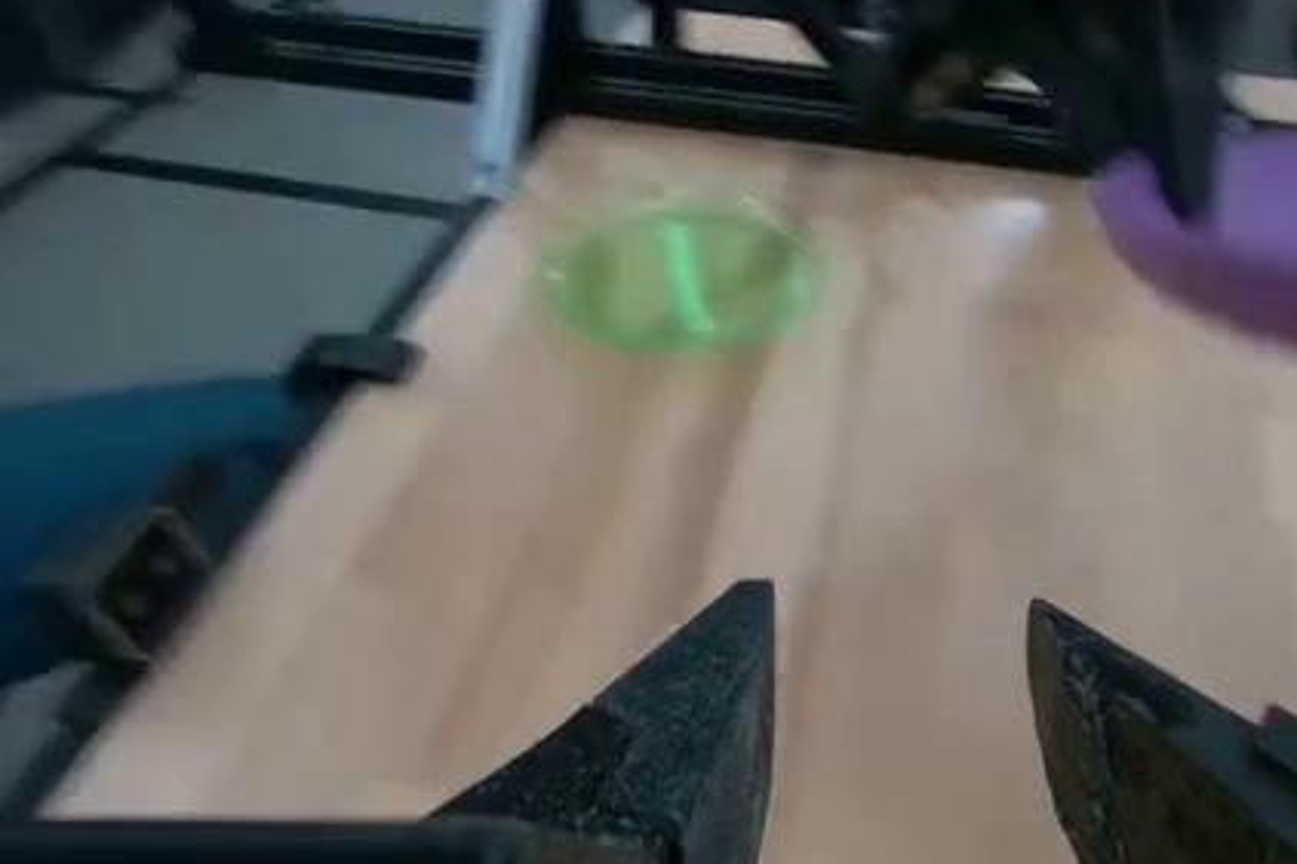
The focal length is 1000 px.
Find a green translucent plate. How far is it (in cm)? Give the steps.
Position in the image: (686, 275)
Edges: (542, 276), (819, 276)
Span in the image = 819 - 542 = 277 px
Actual span ≈ 14.9 cm
Distance from the camera = focal length × actual span / span in the image = 1000 × 14.9 / 277 = 53.8 cm
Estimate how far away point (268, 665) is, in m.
0.360
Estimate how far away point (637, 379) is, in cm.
47.9
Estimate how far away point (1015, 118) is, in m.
0.641
